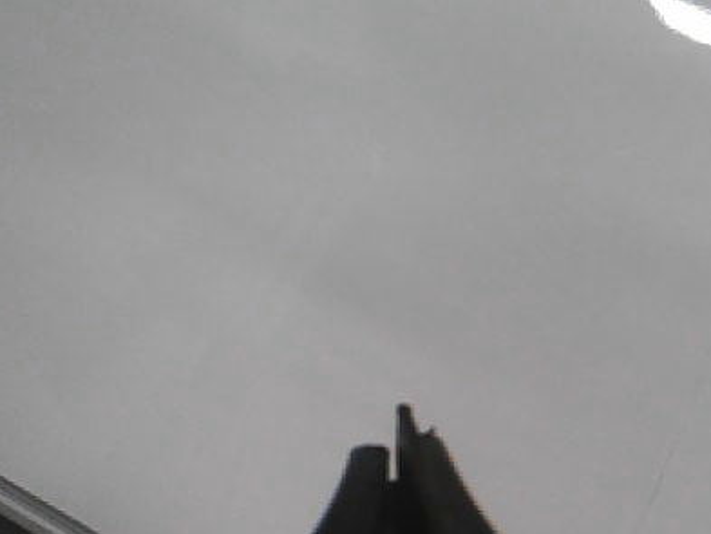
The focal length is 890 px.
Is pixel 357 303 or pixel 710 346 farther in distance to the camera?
pixel 357 303

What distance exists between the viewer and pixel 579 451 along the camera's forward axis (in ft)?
1.098

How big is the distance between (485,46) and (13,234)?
0.728ft

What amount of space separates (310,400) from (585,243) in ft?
0.425

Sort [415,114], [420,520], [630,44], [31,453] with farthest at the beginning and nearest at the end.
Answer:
[31,453] > [415,114] > [630,44] > [420,520]

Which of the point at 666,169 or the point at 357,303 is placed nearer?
the point at 666,169

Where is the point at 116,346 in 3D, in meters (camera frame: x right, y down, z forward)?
(-0.104, 0.035, 0.393)

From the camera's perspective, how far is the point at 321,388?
36.5 centimetres

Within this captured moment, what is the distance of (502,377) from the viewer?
0.339m

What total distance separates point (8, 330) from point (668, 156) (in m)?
0.292

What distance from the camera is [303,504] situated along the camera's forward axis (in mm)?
379

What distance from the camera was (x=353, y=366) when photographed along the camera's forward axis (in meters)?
0.358

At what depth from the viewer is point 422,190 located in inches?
13.13

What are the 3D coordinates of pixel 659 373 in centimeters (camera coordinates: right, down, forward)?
(11.0, 3.8, 31.9)

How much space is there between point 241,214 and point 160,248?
0.135 ft

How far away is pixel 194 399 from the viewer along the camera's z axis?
386mm

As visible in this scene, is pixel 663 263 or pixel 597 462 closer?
pixel 663 263

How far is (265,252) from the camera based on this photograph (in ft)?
1.182

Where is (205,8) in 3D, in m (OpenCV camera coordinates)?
(-0.058, -0.100, 0.347)

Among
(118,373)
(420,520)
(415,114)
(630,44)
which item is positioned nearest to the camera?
(420,520)

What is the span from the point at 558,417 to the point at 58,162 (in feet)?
0.757

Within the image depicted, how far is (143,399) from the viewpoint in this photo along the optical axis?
39.5cm

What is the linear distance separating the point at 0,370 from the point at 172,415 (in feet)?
0.289
